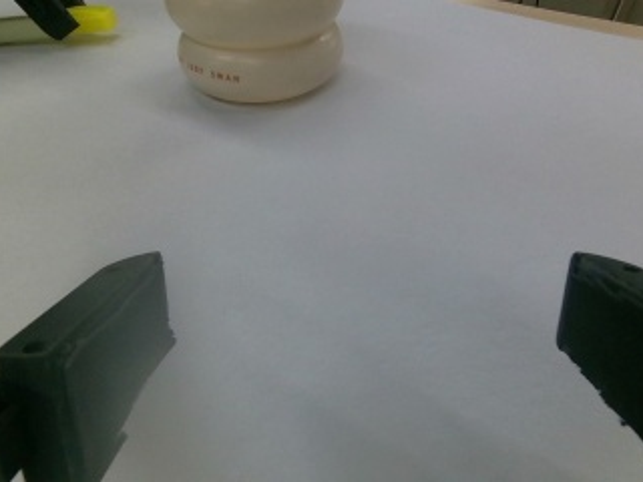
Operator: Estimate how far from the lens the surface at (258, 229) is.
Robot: 0.182 metres
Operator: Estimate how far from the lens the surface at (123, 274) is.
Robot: 0.079 metres
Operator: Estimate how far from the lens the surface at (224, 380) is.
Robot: 0.135 metres
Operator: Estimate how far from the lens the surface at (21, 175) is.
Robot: 0.214 metres
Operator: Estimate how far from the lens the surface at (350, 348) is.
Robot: 0.142 metres
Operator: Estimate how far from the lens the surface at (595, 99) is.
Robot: 0.254 metres
